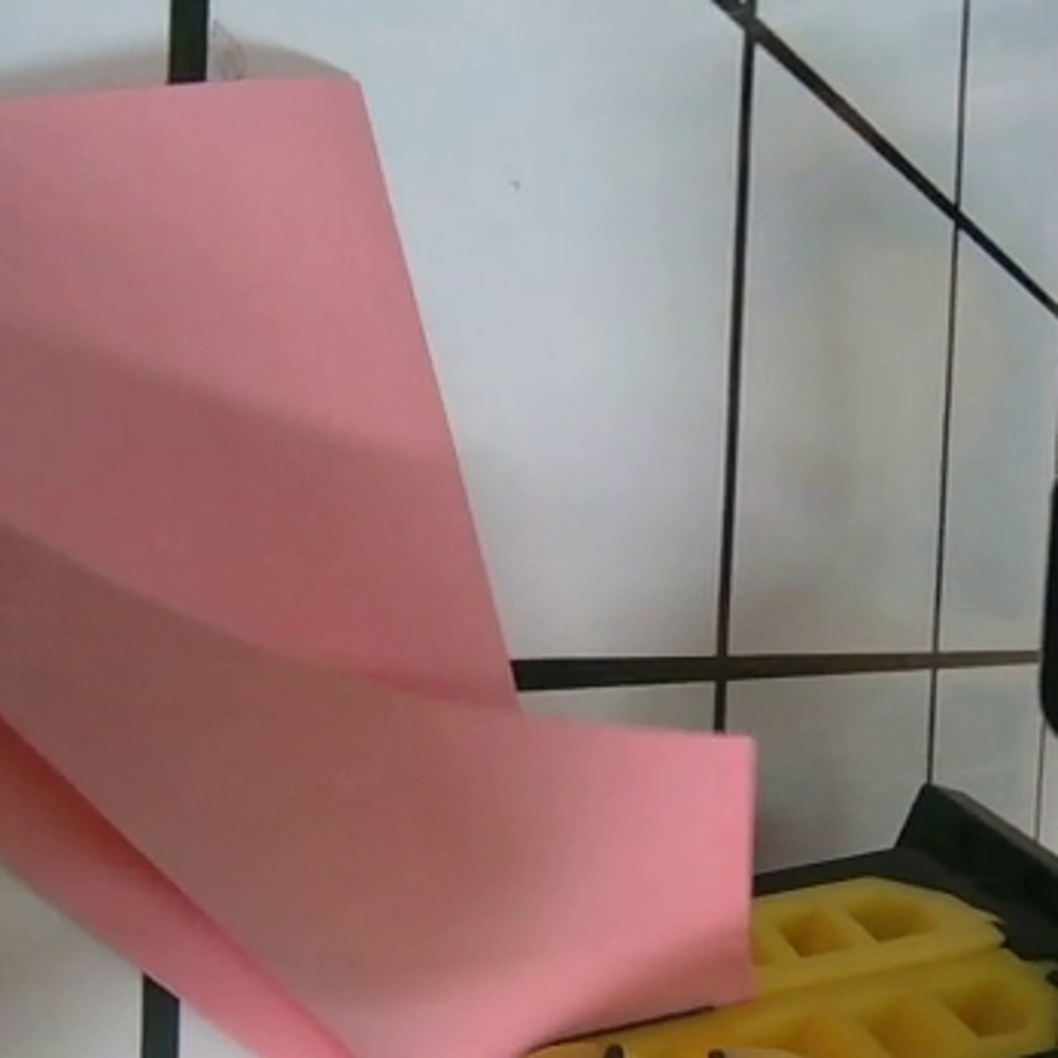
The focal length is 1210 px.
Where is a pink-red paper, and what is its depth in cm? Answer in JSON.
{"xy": [71, 475], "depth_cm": 9.6}
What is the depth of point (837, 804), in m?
0.231
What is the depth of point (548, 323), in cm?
14.7
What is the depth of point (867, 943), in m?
0.149
